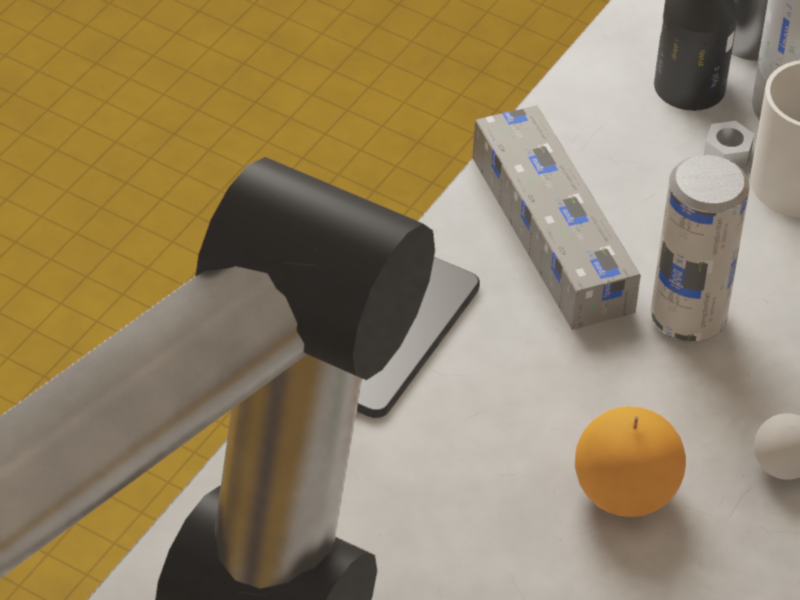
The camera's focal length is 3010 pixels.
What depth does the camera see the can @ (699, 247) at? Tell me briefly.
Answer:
Estimated at 2.0 meters.
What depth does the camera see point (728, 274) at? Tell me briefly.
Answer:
Estimated at 2.0 meters.
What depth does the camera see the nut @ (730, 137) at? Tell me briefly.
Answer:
Estimated at 2.2 meters.
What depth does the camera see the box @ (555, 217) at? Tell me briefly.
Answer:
Estimated at 2.1 meters.
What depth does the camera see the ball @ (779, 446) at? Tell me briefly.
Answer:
Estimated at 2.0 meters.
